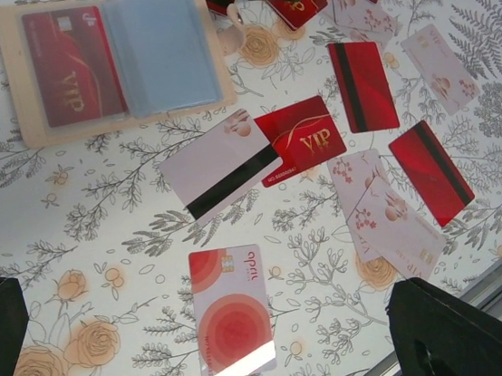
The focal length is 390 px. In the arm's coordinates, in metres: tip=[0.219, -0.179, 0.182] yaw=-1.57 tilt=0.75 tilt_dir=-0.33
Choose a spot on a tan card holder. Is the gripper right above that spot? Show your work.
Tan card holder: pixel (10, 77)
Where the gripper would land: (132, 278)
Gap right in the image ≈ -0.088 m
Gap up in the image ≈ 0.131 m
Image right, in the arm's axes = (cos(yaw), sin(yaw)) = (cos(-1.57), sin(-1.57)) = (0.001, -1.000)
Image up, in the arm's axes = (-sin(yaw), cos(yaw)) = (1.000, 0.001)
Move = gap right · image right + gap up · image up = -0.088 · (0.001, -1.000) + 0.131 · (1.000, 0.001) = (0.131, 0.088) m
New position = tip + move = (0.219, -0.179) + (0.131, 0.088) = (0.350, -0.091) m
Distance to move = √(0.131² + 0.088²) = 0.158 m
Lined up (within 0.02 m)? 0.158 ≥ 0.02, so no
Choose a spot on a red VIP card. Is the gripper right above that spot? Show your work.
Red VIP card: pixel (71, 64)
Where the gripper would land: (132, 278)
Gap right in the image ≈ -0.049 m
Gap up in the image ≈ 0.145 m
Image right, in the arm's axes = (cos(yaw), sin(yaw)) = (cos(-1.57), sin(-1.57)) = (0.001, -1.000)
Image up, in the arm's axes = (-sin(yaw), cos(yaw)) = (1.000, 0.001)
Move = gap right · image right + gap up · image up = -0.049 · (0.001, -1.000) + 0.145 · (1.000, 0.001) = (0.145, 0.049) m
New position = tip + move = (0.219, -0.179) + (0.145, 0.049) = (0.364, -0.130) m
Distance to move = √(0.145² + 0.049²) = 0.153 m
Lined up (within 0.02 m)? 0.153 ≥ 0.02, so no
